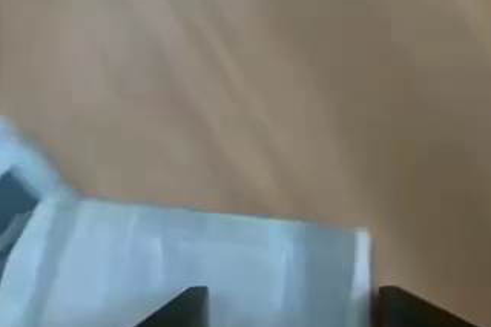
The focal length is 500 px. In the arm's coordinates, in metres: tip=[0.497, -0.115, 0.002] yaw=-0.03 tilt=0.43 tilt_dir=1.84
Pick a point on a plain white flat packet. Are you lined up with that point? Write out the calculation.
Plain white flat packet: pixel (247, 278)
Going straight down, the gripper lands at: (303, 303)
Offset right in the picture ≈ -0.012 m
Offset up in the picture ≈ 0.006 m
Picture right, in the arm's axes = (cos(yaw), sin(yaw)) = (cos(-0.03), sin(-0.03)) = (1.000, -0.030)
Picture up, in the arm's axes = (-sin(yaw), cos(yaw)) = (0.030, 1.000)
Move = offset right × picture right + offset up × picture up = -0.012 × (1.000, -0.030) + 0.006 × (0.030, 1.000) = (-0.012, 0.006) m
Target = tip + move = (0.497, -0.115) + (-0.012, 0.006) = (0.485, -0.109) m
Length of the move = √((-0.012)² + 0.006²) = 0.013 m
Lined up (within 0.02 m)? 0.013 < 0.02, so yes
